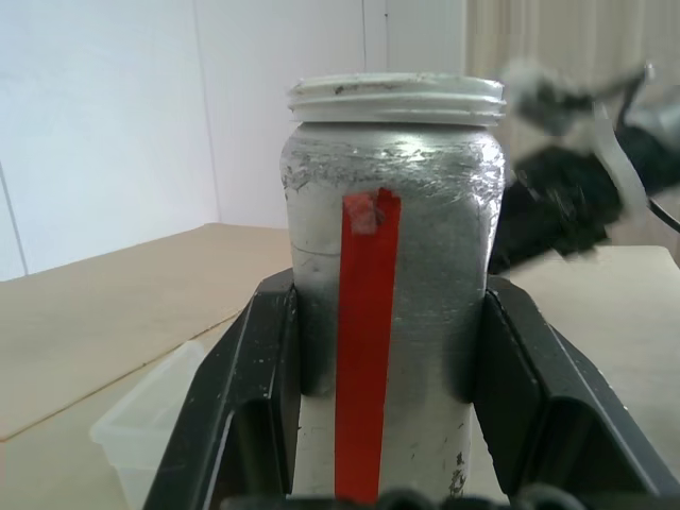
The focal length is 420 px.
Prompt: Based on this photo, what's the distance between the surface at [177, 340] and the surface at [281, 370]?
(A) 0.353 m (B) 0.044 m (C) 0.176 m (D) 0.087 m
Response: A

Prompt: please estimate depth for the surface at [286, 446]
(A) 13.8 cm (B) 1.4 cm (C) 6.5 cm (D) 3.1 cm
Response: C

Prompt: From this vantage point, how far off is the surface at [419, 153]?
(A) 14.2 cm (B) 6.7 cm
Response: B

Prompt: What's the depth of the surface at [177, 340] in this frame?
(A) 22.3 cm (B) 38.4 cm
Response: B

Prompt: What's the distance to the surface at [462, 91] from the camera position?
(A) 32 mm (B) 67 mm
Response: B

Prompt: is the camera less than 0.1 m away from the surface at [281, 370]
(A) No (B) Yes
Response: B

